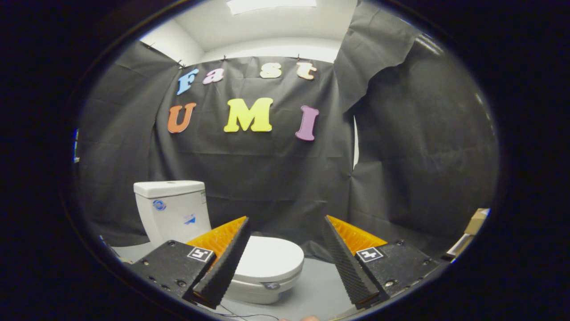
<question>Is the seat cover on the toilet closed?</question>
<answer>Yes, the toilet's lid is down.</answer>
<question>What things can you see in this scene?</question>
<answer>There is a white toilet, a black backdrop with colorful letters on it, and two gripper fingers in black and orange.</answer>
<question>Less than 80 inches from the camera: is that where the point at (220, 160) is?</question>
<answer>Yes.</answer>
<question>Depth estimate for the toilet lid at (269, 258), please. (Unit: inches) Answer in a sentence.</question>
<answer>Seen from the camera, the toilet lid at (269, 258) lies at a depth of 15.9 inches.</answer>
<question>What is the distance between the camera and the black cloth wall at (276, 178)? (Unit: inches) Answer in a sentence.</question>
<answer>From the viewpoint of this photo, the black cloth wall at (276, 178) is 43.9 inches away.</answer>
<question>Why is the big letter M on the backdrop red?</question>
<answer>The letter M is actually yellow, not red.</answer>
